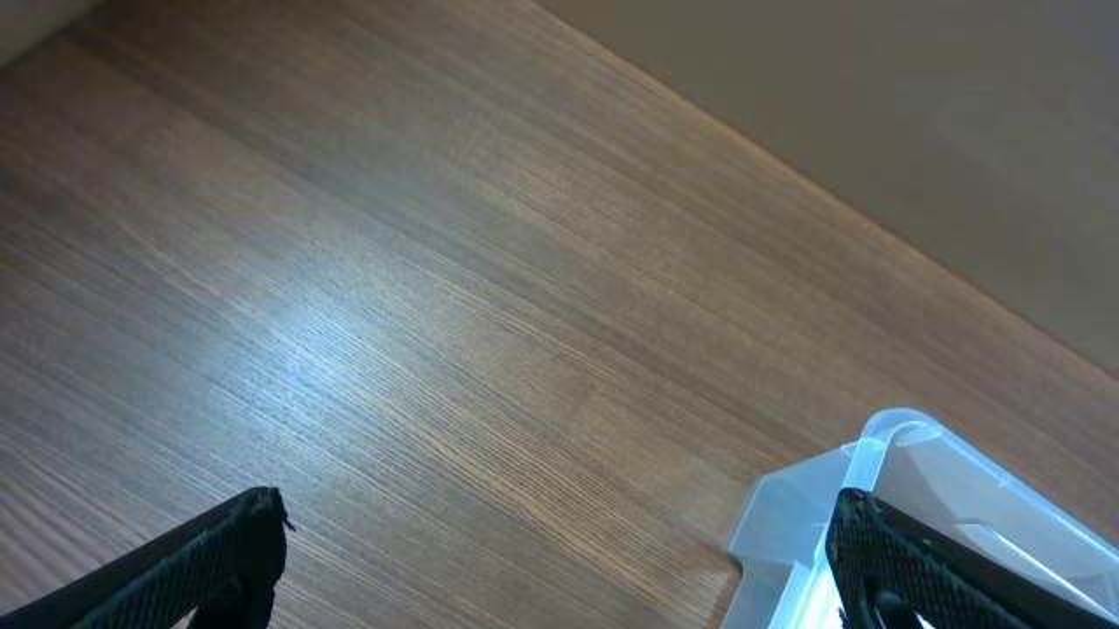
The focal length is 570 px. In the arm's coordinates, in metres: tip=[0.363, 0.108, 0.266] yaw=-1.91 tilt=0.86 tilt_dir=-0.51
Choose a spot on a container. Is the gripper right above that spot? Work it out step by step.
Container: pixel (906, 462)
Going straight down, the gripper lands at: (467, 535)
Error right in the image ≈ 0.228 m
Error up in the image ≈ 0.039 m
Image right, in the arm's axes = (cos(yaw), sin(yaw)) = (cos(-1.91), sin(-1.91)) = (-0.333, -0.943)
Image up, in the arm's axes = (-sin(yaw), cos(yaw)) = (0.943, -0.333)
Move = error right * image right + error up * image up = 0.228 * (-0.333, -0.943) + 0.039 * (0.943, -0.333) = (-0.039, -0.228) m
Target = tip + move = (0.363, 0.108) + (-0.039, -0.228) = (0.324, -0.120) m
Length of the move = sqrt((-0.039)^2 + (-0.228)^2) = 0.231 m
Lined up (within 0.02 m)? 0.231 >= 0.02, so no
